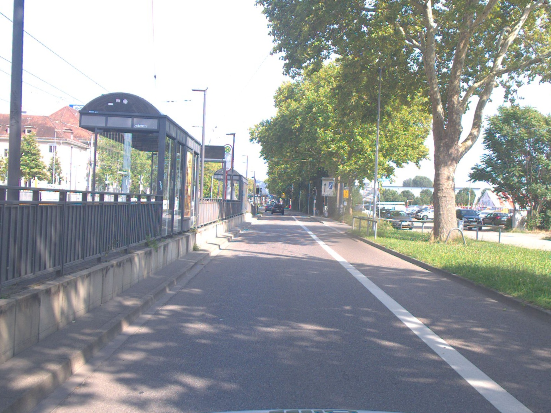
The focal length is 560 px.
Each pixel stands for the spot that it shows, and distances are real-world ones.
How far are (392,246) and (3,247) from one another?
14697 mm

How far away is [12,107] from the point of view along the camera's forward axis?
17.7 ft

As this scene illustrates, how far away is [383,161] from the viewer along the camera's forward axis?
43.6 metres

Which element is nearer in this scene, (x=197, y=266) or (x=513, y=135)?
(x=197, y=266)

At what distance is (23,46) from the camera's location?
17.9 feet

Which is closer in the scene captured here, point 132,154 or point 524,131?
point 132,154

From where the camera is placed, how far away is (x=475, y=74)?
2550 centimetres

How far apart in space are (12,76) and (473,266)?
905cm

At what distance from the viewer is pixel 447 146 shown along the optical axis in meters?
22.2

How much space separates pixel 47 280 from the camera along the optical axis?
18.7ft

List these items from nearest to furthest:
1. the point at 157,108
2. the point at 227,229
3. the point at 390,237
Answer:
the point at 157,108 < the point at 390,237 < the point at 227,229

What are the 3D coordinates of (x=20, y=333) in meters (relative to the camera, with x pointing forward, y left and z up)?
(4.89, 2.22, -1.05)

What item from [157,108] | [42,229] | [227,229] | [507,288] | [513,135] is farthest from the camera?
[513,135]

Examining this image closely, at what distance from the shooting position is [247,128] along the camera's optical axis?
216ft

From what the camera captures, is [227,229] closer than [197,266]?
No

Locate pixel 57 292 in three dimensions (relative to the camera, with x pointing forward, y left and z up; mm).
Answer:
(5724, 2229, -835)

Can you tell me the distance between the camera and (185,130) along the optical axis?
1417 centimetres

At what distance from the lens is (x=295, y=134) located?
60716 millimetres

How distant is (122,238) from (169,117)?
437 cm

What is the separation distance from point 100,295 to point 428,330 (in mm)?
4150

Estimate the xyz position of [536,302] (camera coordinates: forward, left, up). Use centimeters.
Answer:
(809, -382, -134)

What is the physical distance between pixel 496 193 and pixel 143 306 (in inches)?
1679

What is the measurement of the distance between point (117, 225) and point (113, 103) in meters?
4.35
